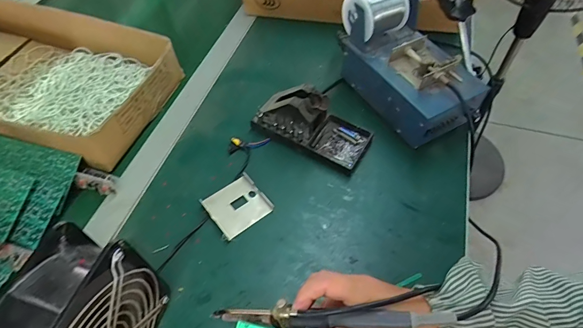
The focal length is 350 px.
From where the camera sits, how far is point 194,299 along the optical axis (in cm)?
38.3

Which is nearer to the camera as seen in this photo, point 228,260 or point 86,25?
point 228,260

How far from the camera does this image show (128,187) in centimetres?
46.6

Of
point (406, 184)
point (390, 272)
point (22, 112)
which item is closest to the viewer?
point (390, 272)

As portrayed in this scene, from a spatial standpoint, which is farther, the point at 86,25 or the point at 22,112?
the point at 86,25

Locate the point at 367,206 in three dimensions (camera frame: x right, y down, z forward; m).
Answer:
(0.096, 0.054, 0.451)

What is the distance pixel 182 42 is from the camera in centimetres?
142.5

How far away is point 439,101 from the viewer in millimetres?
479

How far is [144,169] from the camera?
484 millimetres

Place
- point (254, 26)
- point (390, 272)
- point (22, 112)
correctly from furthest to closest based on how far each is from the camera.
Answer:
point (254, 26)
point (22, 112)
point (390, 272)

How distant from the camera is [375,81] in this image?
0.525m

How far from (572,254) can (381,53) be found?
4.736ft

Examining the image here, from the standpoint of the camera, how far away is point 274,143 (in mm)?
504

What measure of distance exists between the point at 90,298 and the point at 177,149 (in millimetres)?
282

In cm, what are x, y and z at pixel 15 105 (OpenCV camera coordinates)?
(-42.9, -9.1, 55.0)

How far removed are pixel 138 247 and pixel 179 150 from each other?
0.152 m

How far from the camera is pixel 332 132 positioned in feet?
1.692

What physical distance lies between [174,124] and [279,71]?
20.8 cm

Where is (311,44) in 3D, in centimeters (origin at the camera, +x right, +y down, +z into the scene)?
(3.6, -21.6, 63.9)

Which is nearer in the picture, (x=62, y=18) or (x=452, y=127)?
(x=452, y=127)

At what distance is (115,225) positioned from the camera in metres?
0.439

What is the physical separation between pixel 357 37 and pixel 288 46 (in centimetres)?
16.3

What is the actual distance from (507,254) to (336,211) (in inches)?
52.21
